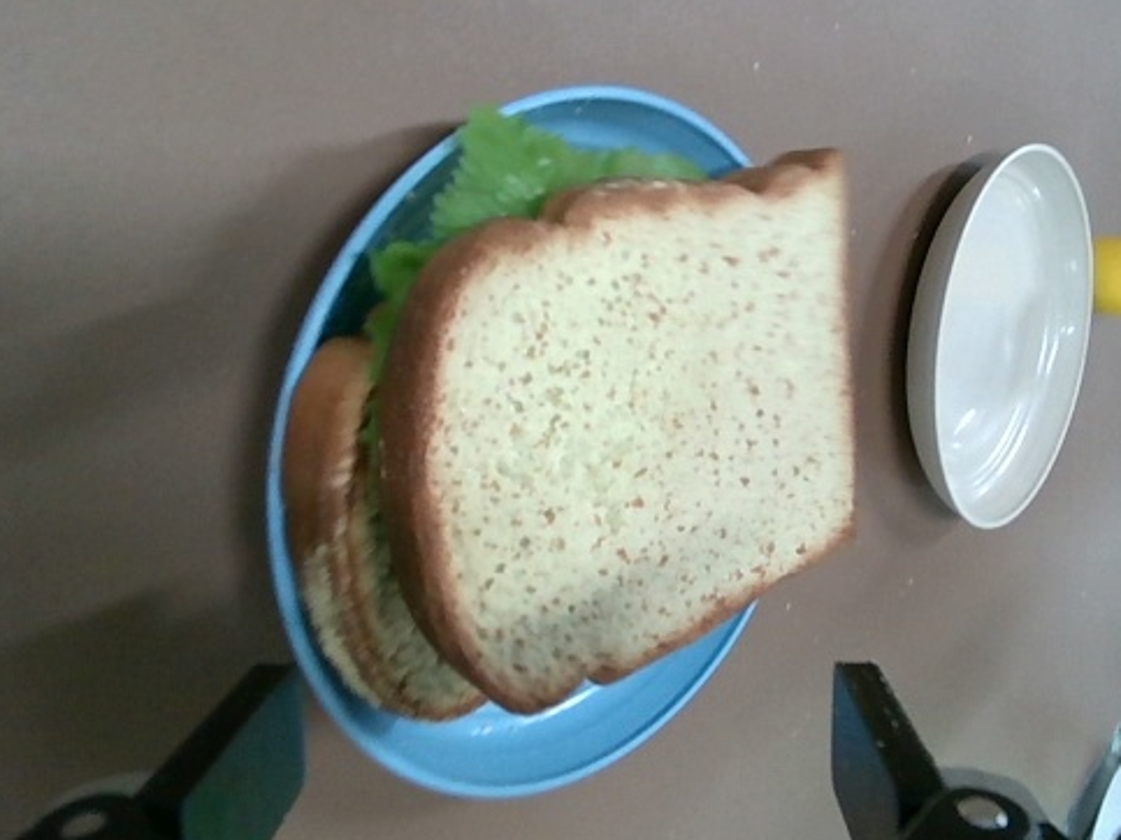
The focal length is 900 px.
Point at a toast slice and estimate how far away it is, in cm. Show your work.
Pixel: (616, 400)
Endpoints: (591, 188), (663, 653)
Size in the image = √((663 − 591)² + (653 − 188)²) = 471 px
Physical size ≈ 11.5 cm
Distance from the camera = focal length × physical size ÷ size in the image = 900 × 11.5 ÷ 471 = 22.0 cm
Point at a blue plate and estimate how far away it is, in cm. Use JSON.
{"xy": [488, 755], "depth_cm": 25.7}
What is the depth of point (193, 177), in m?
0.193
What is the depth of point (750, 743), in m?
0.378
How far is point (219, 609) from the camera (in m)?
0.209
